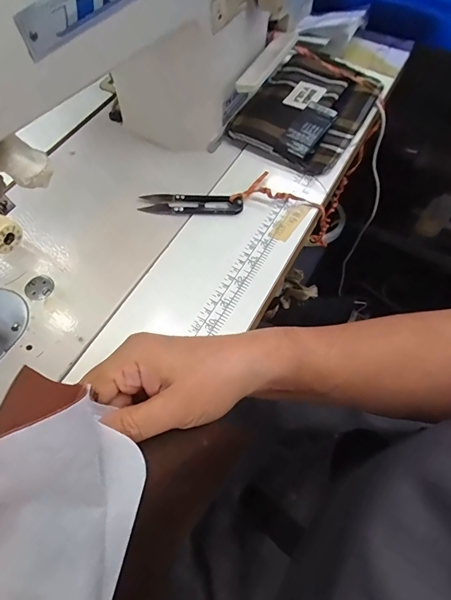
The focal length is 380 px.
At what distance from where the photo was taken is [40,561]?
0.678ft

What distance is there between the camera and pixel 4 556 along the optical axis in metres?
0.207

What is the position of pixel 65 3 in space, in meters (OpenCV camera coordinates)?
(-0.086, -0.160, 0.206)

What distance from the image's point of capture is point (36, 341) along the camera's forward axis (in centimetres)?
31.6

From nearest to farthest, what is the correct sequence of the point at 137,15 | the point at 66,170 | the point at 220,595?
the point at 137,15 → the point at 220,595 → the point at 66,170

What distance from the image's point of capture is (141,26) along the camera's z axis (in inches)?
11.73

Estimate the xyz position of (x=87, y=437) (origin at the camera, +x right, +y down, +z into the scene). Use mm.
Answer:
(-76, 76, 212)

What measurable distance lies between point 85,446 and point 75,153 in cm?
33.0

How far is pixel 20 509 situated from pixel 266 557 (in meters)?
0.248

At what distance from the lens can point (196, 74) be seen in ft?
1.174

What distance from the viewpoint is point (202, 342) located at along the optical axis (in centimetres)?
24.5

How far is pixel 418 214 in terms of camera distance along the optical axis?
1.030 m

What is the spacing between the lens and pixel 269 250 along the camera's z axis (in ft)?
1.203

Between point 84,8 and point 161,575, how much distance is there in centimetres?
46.5

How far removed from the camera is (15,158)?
0.721 feet

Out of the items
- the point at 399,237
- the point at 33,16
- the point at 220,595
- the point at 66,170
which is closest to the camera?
the point at 33,16

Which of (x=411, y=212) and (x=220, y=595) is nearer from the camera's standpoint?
(x=220, y=595)

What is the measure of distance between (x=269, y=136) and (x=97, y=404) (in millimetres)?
329

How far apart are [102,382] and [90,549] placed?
8.9 centimetres

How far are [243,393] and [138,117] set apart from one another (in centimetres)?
32.2

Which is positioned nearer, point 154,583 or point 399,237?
point 154,583

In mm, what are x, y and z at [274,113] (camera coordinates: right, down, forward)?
(55, -211, 432)

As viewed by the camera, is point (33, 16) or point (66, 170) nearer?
point (33, 16)
